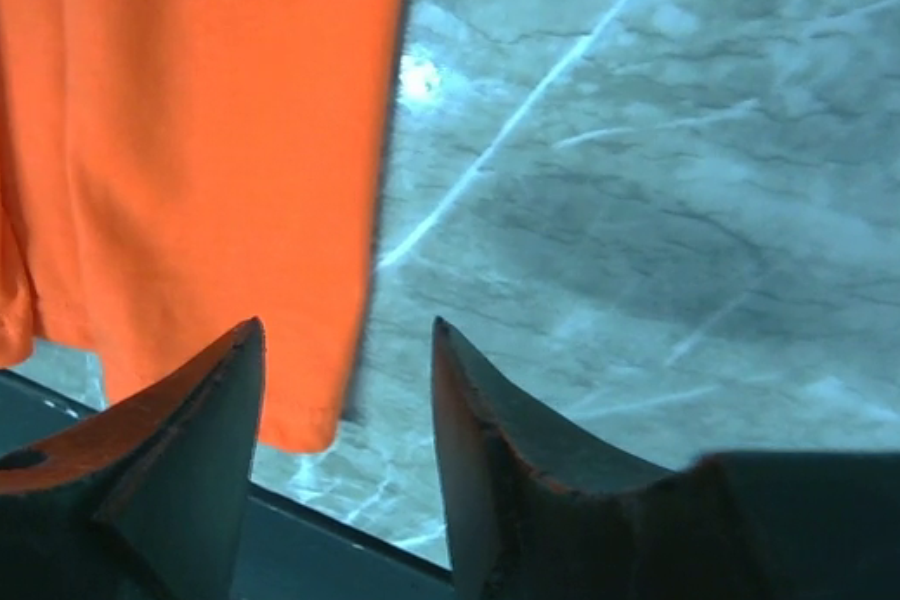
Q1. does the gripper need to shift left to line up with the orange cloth @ x=96, y=63
A1. yes

Q2. Approach-axis distance from fingertips to the orange cloth @ x=96, y=63, please. No need to be exact. Spell it out.
A2. eight centimetres

